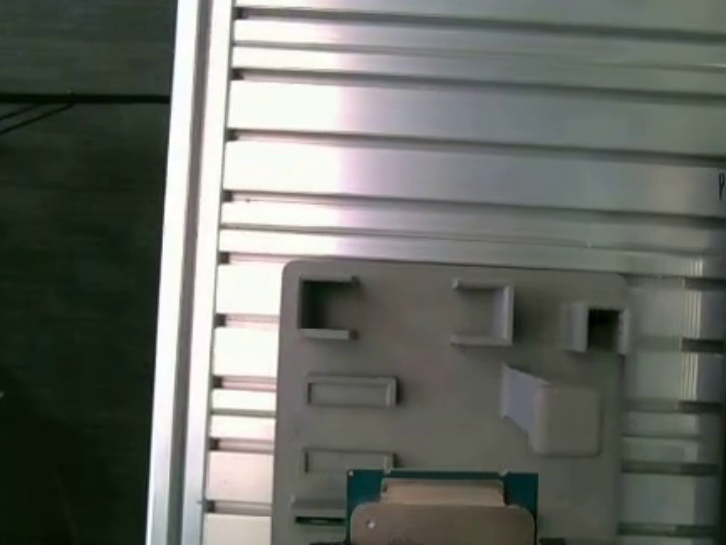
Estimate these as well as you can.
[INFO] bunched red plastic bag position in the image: no bunched red plastic bag in this image
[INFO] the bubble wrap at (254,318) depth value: can't see any bubble wrap
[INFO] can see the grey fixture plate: yes
